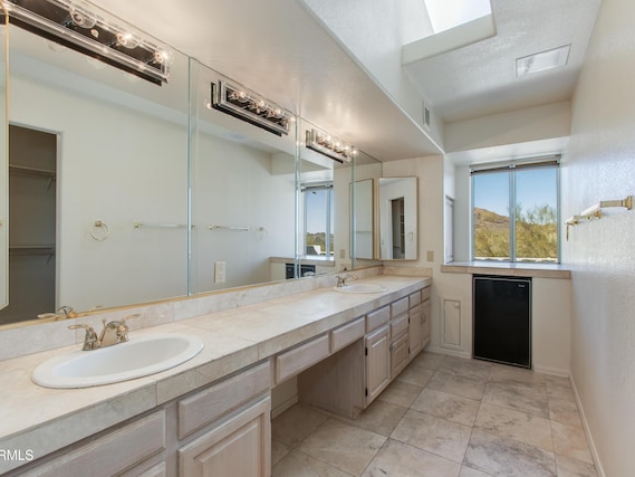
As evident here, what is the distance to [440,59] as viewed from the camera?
7.60 feet

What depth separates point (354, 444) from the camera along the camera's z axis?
6.38ft

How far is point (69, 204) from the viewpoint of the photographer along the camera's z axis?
138cm

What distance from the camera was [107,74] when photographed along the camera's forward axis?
149 centimetres

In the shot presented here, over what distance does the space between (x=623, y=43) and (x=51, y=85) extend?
2475 mm

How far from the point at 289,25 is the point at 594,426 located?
272 cm

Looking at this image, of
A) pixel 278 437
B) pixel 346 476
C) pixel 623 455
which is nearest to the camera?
pixel 623 455

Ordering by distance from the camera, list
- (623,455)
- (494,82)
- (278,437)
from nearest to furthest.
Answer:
(623,455), (278,437), (494,82)

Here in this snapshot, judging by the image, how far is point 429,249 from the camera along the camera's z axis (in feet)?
11.7

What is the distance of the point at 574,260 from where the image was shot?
8.89 ft

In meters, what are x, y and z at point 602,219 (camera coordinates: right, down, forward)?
(1.49, -0.10, 1.66)

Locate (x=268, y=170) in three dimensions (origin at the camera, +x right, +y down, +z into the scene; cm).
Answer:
(-40, -55, 250)

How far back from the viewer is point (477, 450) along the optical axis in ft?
6.22

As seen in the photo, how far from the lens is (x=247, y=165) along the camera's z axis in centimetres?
238

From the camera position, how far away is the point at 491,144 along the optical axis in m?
3.33

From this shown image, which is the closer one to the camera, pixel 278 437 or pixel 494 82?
pixel 278 437

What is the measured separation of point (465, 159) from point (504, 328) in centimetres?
198

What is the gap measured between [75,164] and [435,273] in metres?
3.34

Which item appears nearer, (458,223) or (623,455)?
(623,455)

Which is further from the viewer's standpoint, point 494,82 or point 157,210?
point 494,82

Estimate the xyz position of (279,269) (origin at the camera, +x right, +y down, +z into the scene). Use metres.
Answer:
(-0.30, 0.25, 2.44)

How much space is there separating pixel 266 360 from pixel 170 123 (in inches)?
57.8

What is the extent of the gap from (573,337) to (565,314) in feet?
0.94
